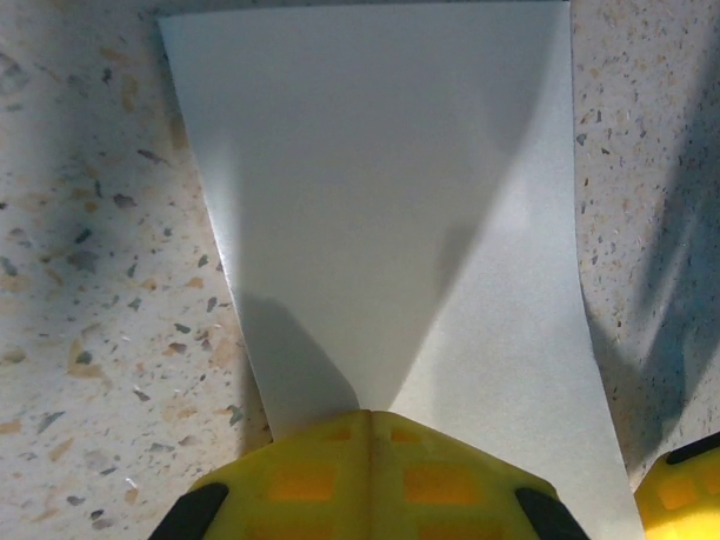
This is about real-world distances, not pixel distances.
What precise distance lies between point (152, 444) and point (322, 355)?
0.032 m

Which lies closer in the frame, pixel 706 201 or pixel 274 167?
pixel 274 167

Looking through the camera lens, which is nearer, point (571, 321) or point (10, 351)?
point (10, 351)

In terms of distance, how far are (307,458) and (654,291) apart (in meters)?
0.138

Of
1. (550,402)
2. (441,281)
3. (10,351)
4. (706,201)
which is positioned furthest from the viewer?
(706,201)

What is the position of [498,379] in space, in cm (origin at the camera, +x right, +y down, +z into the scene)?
(3.5, 2.8, 11.6)

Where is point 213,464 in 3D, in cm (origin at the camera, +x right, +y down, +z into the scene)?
(-2.5, 3.3, 7.8)

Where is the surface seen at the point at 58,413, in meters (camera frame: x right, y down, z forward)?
(-0.043, 0.021, 0.065)

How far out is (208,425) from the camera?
0.077 metres

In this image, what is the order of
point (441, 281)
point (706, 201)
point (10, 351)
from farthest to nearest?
point (706, 201), point (441, 281), point (10, 351)

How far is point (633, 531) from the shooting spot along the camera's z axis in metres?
0.148

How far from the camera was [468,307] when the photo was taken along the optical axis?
0.107m

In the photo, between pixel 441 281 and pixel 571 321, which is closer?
pixel 441 281

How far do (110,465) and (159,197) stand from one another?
42 millimetres

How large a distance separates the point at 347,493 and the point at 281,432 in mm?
26

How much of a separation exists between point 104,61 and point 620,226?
0.138 metres

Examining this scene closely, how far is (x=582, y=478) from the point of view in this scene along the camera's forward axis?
0.471 feet

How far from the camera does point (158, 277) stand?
0.070m

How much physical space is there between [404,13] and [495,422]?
0.320 feet

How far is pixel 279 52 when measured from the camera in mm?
76

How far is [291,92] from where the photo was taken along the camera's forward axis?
7.8 centimetres

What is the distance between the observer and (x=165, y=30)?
0.066 meters

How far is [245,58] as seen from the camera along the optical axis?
2.87 inches
